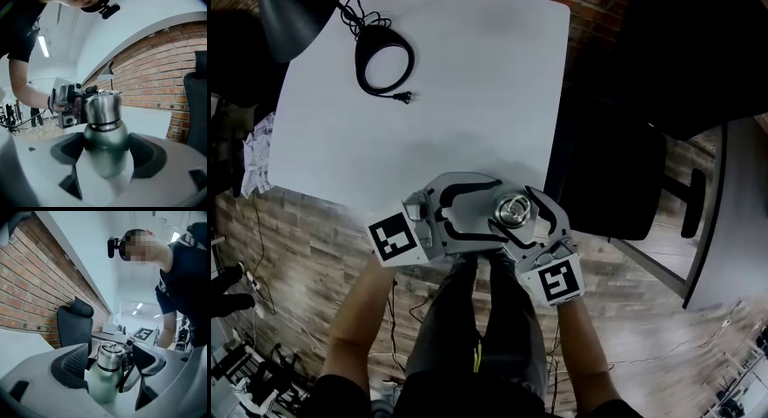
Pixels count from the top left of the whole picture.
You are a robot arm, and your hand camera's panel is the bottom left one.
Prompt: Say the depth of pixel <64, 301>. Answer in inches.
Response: 20.0 in

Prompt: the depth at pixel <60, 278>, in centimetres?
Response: 40.4 cm

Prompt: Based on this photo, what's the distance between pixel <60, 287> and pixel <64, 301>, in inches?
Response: 4.9 in

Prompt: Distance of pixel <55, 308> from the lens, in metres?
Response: 0.449 m

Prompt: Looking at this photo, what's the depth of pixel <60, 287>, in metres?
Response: 0.434 m

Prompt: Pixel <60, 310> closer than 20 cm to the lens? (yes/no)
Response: no

